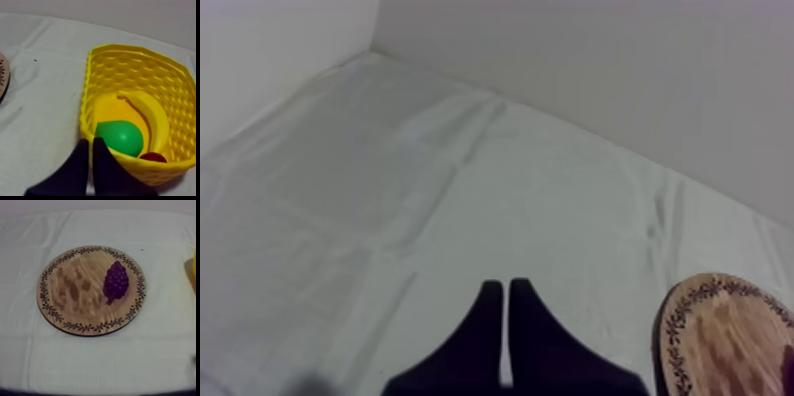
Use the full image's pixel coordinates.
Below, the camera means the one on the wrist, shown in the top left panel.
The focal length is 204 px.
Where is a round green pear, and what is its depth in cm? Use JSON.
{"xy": [120, 136], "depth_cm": 26.8}
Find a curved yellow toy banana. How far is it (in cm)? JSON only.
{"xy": [150, 112], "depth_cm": 35.5}
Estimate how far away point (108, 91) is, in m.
0.385
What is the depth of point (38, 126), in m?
0.321
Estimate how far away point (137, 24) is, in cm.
61.3
